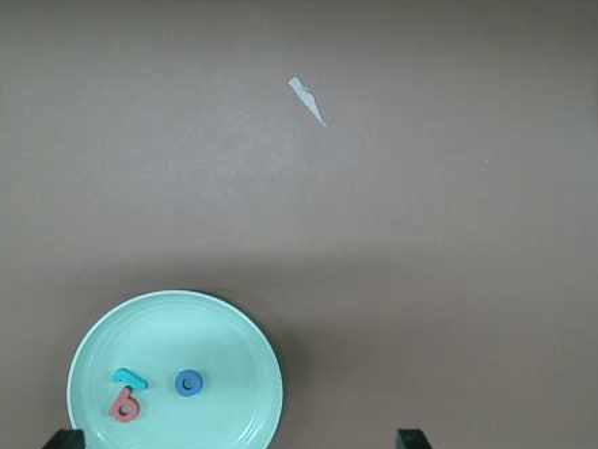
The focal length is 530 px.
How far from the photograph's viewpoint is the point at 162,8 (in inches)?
19.31

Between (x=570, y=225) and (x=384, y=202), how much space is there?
0.632ft

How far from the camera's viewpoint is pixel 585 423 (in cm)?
55.0

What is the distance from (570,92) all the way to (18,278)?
0.568m

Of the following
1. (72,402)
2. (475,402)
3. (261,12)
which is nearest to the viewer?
(72,402)

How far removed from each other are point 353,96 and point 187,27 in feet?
0.555

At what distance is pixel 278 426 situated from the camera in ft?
1.692

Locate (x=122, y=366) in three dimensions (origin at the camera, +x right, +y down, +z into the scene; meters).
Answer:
(-0.169, 0.137, 0.491)

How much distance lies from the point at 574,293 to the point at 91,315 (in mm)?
483

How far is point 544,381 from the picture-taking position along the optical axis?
0.544m

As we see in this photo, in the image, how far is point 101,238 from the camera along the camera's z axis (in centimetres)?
49.2

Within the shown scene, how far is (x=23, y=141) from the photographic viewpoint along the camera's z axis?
0.481 meters

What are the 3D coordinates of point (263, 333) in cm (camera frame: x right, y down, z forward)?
(-3.5, 10.7, 51.1)

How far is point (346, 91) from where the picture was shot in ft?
1.679

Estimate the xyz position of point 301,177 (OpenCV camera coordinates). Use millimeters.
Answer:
(2, -45, 510)

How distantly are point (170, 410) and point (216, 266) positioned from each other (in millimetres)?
147

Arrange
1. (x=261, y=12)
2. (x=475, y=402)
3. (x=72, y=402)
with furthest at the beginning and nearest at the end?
(x=475, y=402)
(x=261, y=12)
(x=72, y=402)

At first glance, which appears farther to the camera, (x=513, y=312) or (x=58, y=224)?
(x=513, y=312)

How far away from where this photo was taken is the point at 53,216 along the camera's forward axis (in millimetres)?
486

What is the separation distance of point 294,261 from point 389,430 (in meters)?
0.199

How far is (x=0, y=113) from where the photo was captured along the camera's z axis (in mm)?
478

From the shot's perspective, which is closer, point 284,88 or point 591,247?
point 284,88
